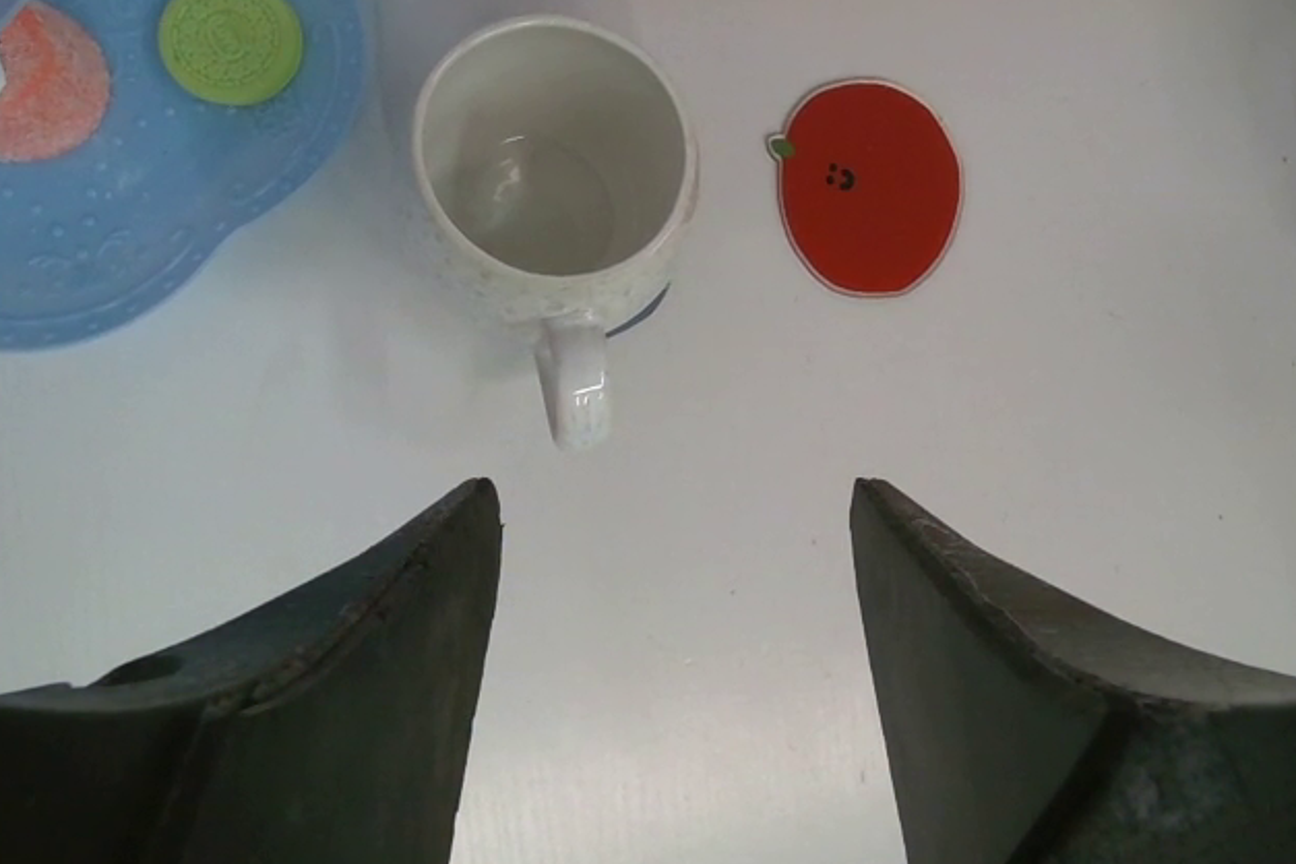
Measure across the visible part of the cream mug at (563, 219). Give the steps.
Actual span: about 7.9 cm
Endpoints: (459, 289), (691, 135)
Span in the image = sqrt((691 - 459)^2 + (289 - 135)^2) = 278 px
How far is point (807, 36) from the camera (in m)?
0.357
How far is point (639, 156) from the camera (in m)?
0.288
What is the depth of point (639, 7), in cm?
34.3
